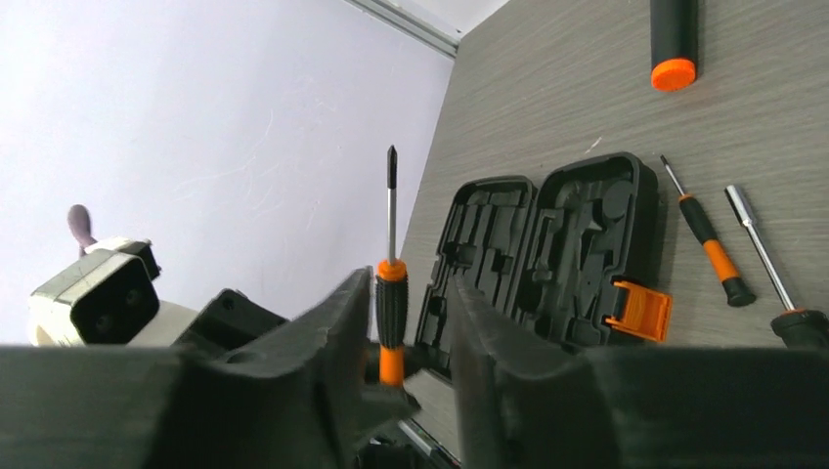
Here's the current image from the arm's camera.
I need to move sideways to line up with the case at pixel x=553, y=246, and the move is 13.7 cm right.
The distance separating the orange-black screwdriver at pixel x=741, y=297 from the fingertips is 24.8 cm.
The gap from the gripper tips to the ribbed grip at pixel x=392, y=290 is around 1.4 cm.
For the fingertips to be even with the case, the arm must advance 17.5 cm.
